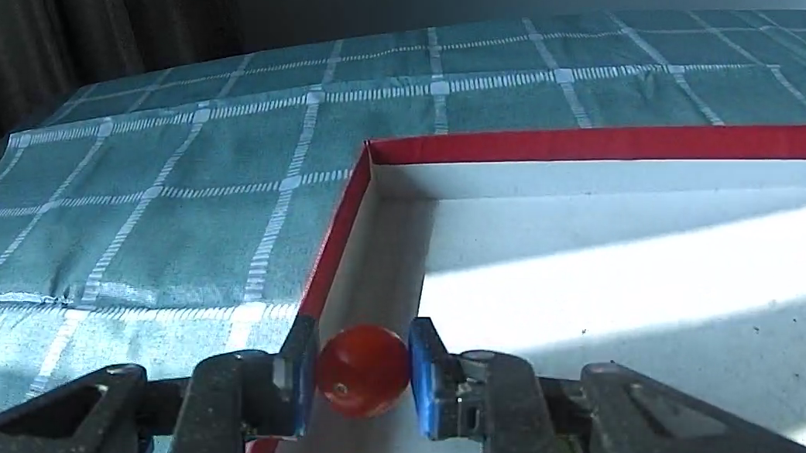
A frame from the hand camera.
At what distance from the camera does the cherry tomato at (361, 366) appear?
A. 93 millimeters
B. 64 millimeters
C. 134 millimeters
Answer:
C
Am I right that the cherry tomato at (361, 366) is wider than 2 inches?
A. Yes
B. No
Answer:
B
